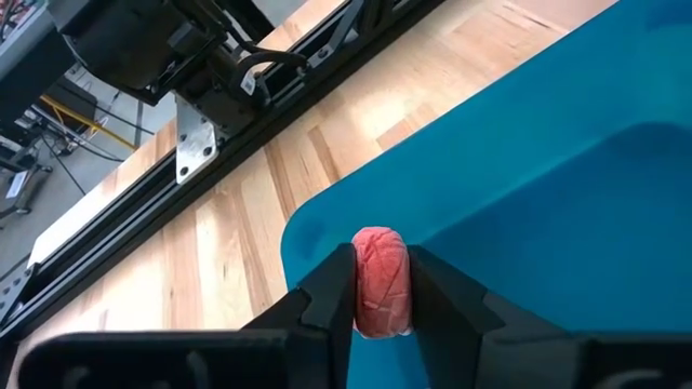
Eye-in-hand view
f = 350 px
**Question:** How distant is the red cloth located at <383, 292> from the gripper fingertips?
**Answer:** 18 millimetres

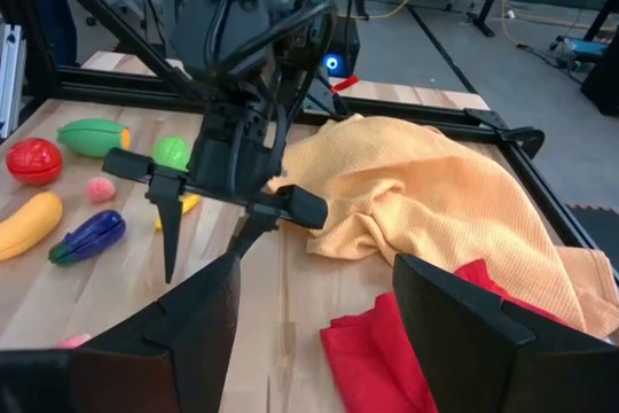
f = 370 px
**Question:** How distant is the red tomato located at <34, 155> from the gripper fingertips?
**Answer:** 423 millimetres

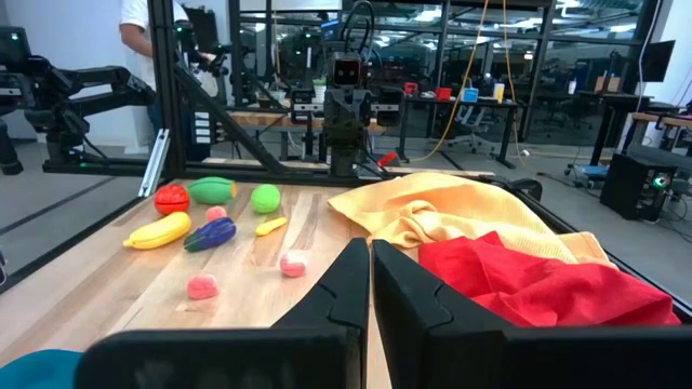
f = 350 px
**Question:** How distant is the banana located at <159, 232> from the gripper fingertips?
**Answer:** 439 millimetres

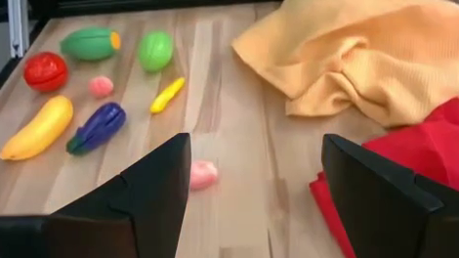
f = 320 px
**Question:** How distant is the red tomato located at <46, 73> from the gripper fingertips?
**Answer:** 395 millimetres

